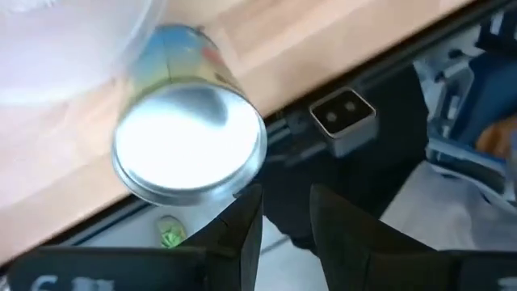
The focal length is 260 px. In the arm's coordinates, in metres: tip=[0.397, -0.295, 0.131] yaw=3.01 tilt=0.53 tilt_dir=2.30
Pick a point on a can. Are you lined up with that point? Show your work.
Can: at (189, 146)
Where the gripper would land: (256, 151)
Offset right in the image ≈ -0.031 m
Offset up in the image ≈ 0.011 m
Image right, in the arm's axes = (cos(yaw), sin(yaw)) = (cos(3.01), sin(3.01)) = (-0.991, 0.131)
Image up, in the arm's axes = (-sin(yaw), cos(yaw)) = (-0.131, -0.991)
Move = offset right × image right + offset up × image up = -0.031 × (-0.991, 0.131) + 0.011 × (-0.131, -0.991) = (0.029, -0.015) m
Target = tip + move = (0.397, -0.295) + (0.029, -0.015) = (0.426, -0.310) m
Length of the move = √(0.029² + (-0.015)²) = 0.033 m
Lined up (within 0.02 m)? 0.033 ≥ 0.02, so no
